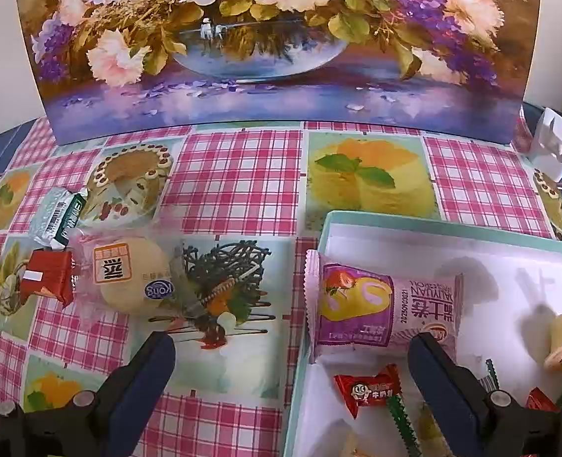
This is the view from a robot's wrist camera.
**Question:** Please report the distance between the lens and the spot at pixel column 121, row 270.
**Answer:** 7.2 in

**Question:** Next: depth of the spot at pixel column 406, row 245 minus depth of the spot at pixel column 392, row 362.
**Answer:** 1.6 in

**Question:** Is the distance from the camera to the spot at pixel column 261, row 162 smaller than the distance from the camera to the spot at pixel column 460, row 231? (Y/N)
**Answer:** N

**Question:** Let me know the depth of the spot at pixel column 329, row 25.
**Answer:** 8.9 in

**Question:** Length of the straight line joining the spot at pixel column 261, row 162 and the spot at pixel column 121, row 270?
**Answer:** 6.0 in

**Question:** The spot at pixel column 94, row 225 — depth?
**Answer:** 10.1 in

**Question:** Compute the norm of the vector from the spot at pixel column 329, row 25 to the spot at pixel column 392, row 362.
**Answer:** 10.7 in

